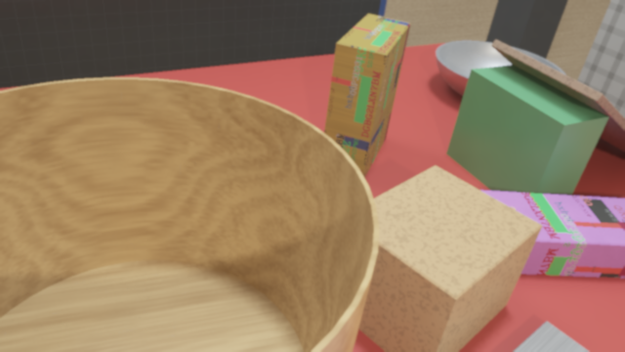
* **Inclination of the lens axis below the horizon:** 34 degrees
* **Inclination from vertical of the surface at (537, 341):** 90 degrees
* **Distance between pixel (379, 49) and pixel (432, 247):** 5.6 inches
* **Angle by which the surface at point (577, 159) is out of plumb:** 0 degrees
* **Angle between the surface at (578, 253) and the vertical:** 0 degrees
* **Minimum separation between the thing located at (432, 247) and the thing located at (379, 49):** 2.6 inches
